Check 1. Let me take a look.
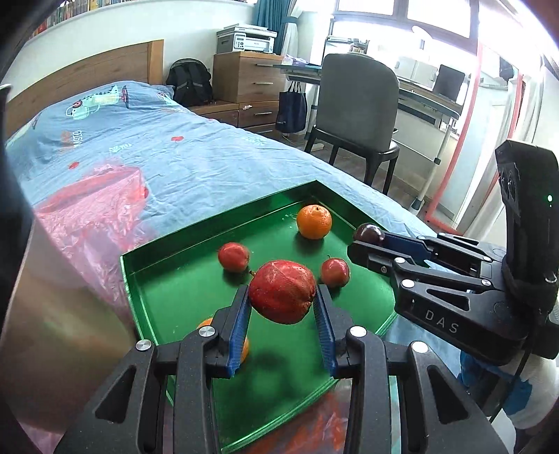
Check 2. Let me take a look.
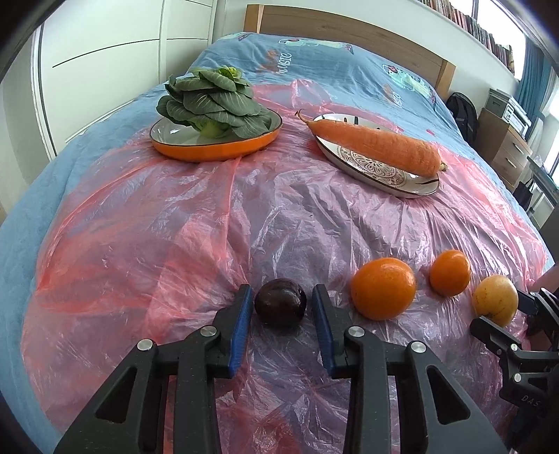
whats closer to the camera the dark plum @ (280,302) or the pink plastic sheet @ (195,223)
the dark plum
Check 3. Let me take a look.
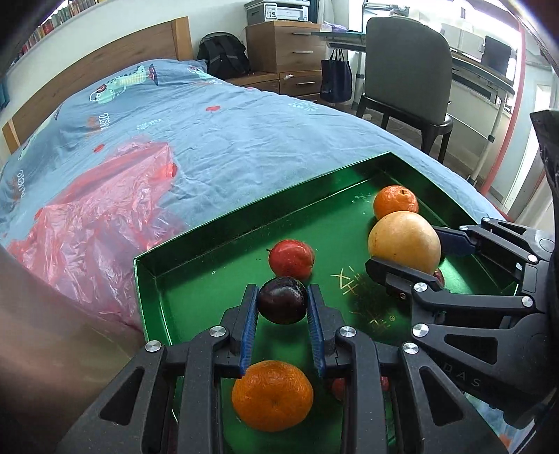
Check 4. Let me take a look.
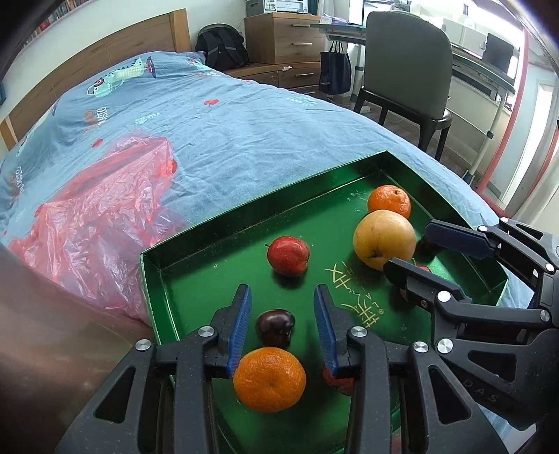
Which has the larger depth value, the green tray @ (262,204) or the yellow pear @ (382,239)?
the green tray
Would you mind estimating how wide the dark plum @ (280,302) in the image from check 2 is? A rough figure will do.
around 3 centimetres
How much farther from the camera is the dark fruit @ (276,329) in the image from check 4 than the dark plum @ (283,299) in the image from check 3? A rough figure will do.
3 centimetres
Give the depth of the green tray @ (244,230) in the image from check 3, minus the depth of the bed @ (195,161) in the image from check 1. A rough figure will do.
-22 centimetres
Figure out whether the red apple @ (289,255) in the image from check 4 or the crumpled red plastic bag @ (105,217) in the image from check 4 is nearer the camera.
the red apple
